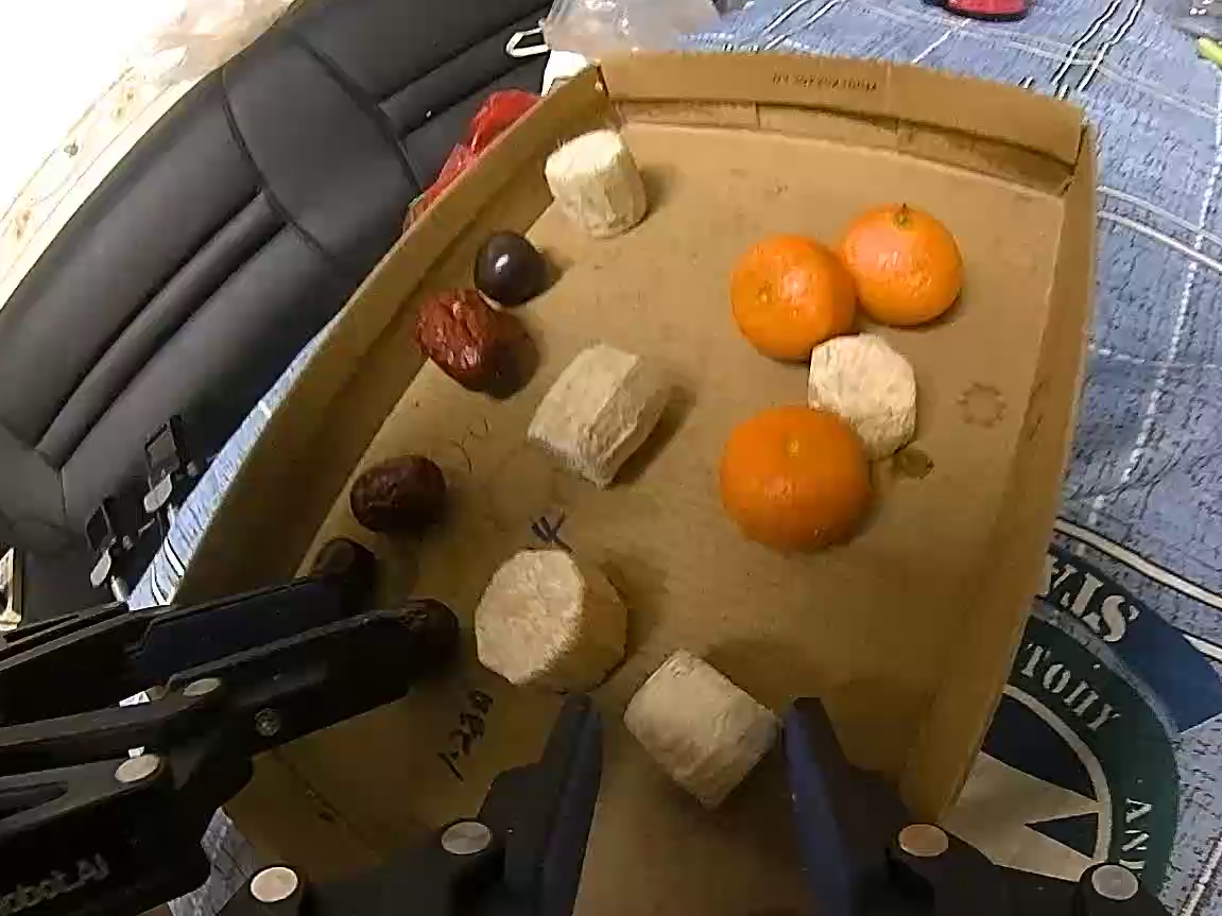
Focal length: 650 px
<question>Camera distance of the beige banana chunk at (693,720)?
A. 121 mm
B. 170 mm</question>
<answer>A</answer>
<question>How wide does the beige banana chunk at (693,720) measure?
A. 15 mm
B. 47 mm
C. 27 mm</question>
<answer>C</answer>
